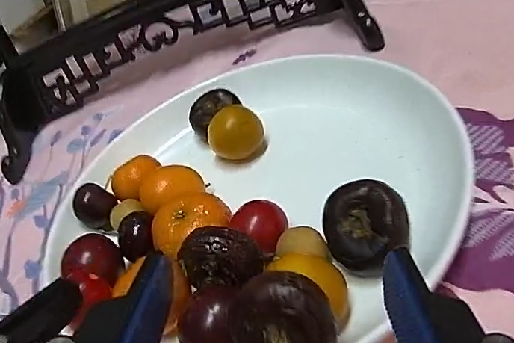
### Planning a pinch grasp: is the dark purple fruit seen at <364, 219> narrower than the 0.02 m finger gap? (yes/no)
No

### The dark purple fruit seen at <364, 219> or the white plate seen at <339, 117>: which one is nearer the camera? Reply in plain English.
Comparing the dark purple fruit seen at <364, 219> with the white plate seen at <339, 117>, the nearer to the camera is the dark purple fruit.

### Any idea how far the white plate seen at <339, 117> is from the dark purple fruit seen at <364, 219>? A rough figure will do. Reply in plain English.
The 3D distance between the white plate seen at <339, 117> and the dark purple fruit seen at <364, 219> comes to 5 in.

